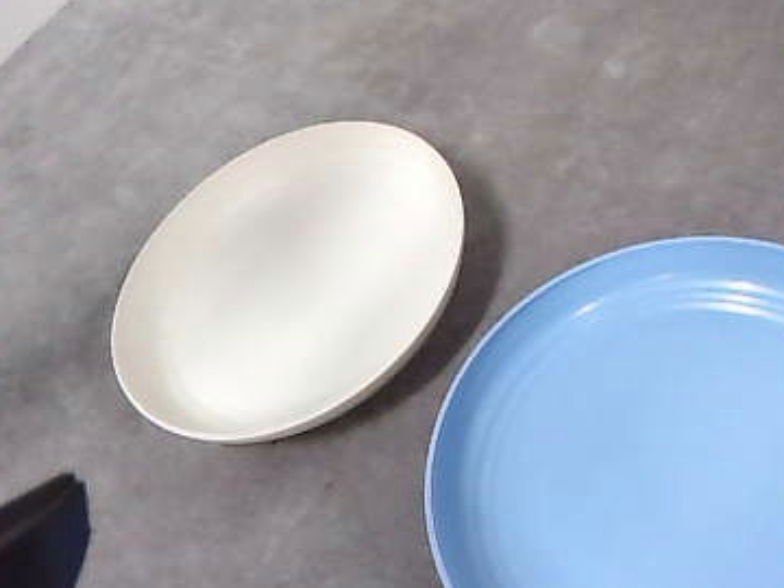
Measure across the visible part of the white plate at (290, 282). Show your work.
Actual span ≈ 19.7 cm
Edges: (152, 422), (428, 146)
Span in the image = √((428 − 152)² + (422 − 146)²) = 390 px
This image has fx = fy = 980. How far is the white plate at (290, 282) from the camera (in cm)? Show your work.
Distance = focal length × actual span / span in the image = 980 × 19.7 / 390 = 49.5 cm
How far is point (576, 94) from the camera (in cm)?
53.4
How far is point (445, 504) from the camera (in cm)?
39.4
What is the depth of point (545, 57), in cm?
56.2
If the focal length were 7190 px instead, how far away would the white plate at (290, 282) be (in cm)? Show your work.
Distance = focal length × actual span / span in the image = 7190 × 19.7 / 390 = 363.2 cm
